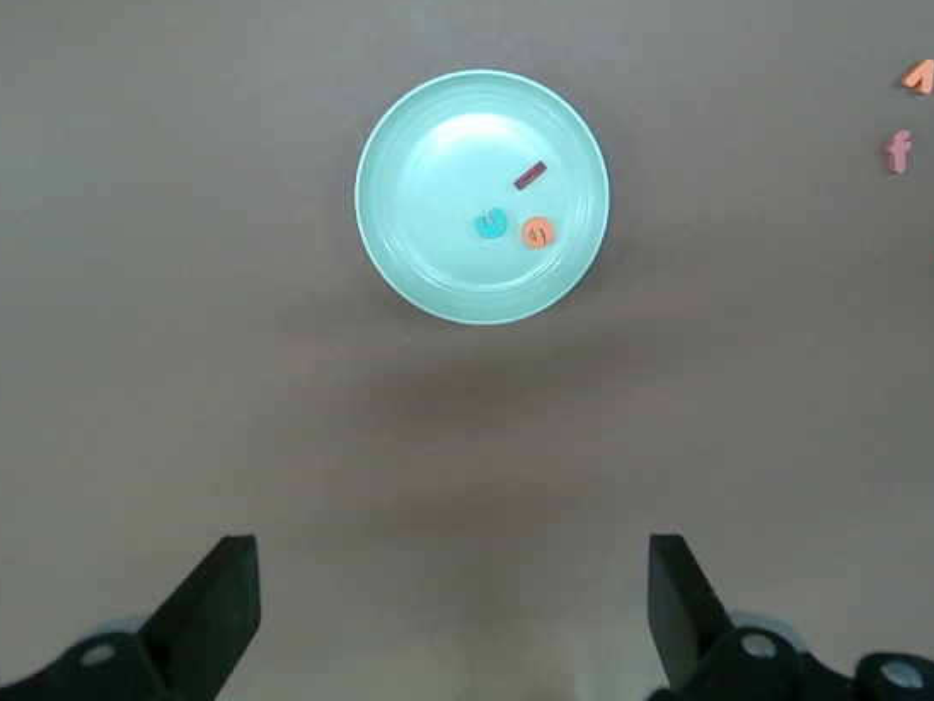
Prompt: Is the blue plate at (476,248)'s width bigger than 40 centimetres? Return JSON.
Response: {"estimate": false}

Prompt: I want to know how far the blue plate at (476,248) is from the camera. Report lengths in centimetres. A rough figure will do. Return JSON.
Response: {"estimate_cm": 54}

